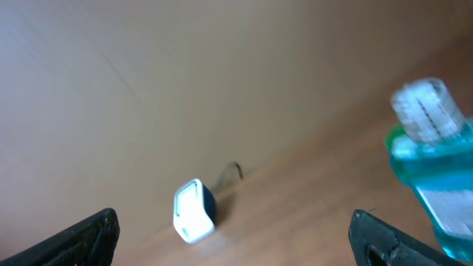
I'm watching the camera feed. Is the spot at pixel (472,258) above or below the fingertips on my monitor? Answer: below
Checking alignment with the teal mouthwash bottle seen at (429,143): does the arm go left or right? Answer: right
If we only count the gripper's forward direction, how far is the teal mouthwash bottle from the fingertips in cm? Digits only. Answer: 7.9
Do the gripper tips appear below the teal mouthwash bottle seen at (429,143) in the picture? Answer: yes
